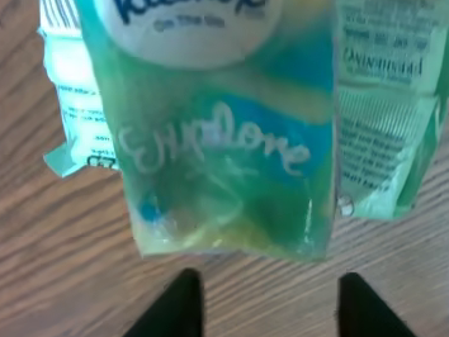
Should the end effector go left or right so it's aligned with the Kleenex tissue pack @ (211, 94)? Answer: Left
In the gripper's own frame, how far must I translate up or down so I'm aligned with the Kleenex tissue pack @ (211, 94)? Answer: Up by 0.045m
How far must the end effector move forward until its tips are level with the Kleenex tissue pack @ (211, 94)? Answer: 0.008m
